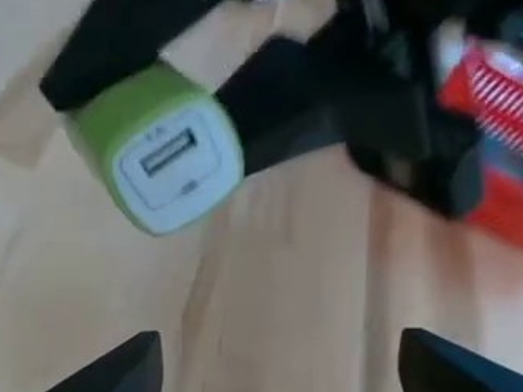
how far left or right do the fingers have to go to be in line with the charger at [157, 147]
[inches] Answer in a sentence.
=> To line the gripper up with the charger at [157, 147], it needs to move 1.1 inches to the left.
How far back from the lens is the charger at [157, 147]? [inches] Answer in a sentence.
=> The camera is separated from the charger at [157, 147] by 4.0 inches.
